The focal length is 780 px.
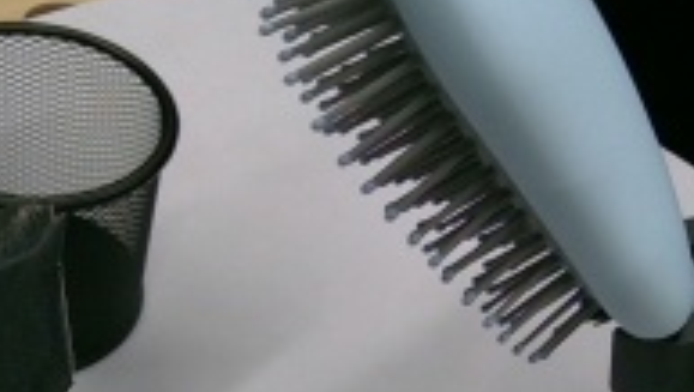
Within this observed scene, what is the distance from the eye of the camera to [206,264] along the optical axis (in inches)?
13.96

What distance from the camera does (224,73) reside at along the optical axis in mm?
460

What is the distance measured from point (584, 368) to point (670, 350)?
20.5cm

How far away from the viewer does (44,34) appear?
0.921ft

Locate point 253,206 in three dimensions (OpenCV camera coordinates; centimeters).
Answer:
(-4.6, 0.6, 38.9)

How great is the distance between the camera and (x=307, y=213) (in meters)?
0.395

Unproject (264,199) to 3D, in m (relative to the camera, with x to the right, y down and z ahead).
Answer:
(-0.041, 0.002, 0.394)

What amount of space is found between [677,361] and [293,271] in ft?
0.706

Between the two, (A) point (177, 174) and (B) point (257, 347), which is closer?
(B) point (257, 347)

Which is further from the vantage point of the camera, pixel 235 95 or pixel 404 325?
pixel 235 95

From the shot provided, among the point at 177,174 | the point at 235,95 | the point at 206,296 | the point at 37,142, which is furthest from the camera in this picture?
the point at 235,95

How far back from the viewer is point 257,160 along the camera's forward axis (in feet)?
1.359

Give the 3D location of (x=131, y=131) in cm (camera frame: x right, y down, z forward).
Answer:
(-8.0, -2.4, 29.7)

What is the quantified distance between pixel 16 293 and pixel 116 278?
0.671ft

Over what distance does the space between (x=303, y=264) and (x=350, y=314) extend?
3.5 centimetres

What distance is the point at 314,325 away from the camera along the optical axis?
34.5 cm

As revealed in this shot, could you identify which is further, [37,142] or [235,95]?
[235,95]

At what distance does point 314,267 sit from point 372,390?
68 mm

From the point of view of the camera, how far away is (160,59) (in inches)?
17.86

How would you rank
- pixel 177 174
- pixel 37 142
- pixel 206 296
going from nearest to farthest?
pixel 37 142 → pixel 206 296 → pixel 177 174

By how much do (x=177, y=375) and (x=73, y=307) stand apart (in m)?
0.057

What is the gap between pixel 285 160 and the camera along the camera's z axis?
421 millimetres

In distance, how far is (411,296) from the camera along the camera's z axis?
1.225ft
